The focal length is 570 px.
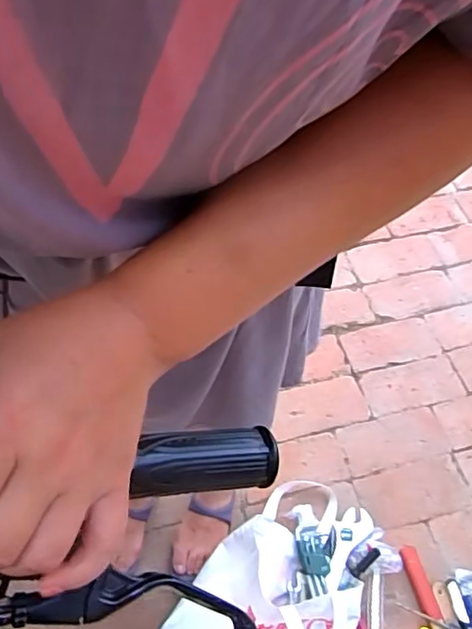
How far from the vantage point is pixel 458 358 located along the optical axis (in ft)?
4.821

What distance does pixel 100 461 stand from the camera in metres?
0.236

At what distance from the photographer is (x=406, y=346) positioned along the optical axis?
4.843 feet

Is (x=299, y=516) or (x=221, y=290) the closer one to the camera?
(x=221, y=290)

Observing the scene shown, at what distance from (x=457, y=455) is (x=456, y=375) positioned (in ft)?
0.729

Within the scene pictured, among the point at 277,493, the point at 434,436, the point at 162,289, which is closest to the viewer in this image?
the point at 162,289

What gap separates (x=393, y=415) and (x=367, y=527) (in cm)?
30.5

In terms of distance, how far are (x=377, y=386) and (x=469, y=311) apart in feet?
1.244

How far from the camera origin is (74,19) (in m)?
0.155

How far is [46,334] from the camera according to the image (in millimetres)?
237

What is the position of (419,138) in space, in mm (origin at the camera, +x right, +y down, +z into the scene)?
(79, -75, 260)

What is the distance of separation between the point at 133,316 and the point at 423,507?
1136mm

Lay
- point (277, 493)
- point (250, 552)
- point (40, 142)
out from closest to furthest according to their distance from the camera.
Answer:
point (40, 142)
point (250, 552)
point (277, 493)

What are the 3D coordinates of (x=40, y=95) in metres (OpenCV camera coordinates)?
(-0.058, -0.064, 0.173)

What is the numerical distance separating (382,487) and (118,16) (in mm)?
1215

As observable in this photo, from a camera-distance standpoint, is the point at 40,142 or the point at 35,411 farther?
the point at 35,411

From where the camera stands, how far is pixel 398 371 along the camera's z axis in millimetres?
1422

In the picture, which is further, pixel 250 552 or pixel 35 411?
pixel 250 552

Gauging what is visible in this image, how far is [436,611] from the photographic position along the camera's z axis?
3.504 feet

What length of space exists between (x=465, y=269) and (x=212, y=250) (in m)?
1.567

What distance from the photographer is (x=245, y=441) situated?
12.90 inches

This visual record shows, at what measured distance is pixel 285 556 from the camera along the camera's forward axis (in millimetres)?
1064

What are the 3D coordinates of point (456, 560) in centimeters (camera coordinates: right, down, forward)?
(45.1, 50.3, 114.4)
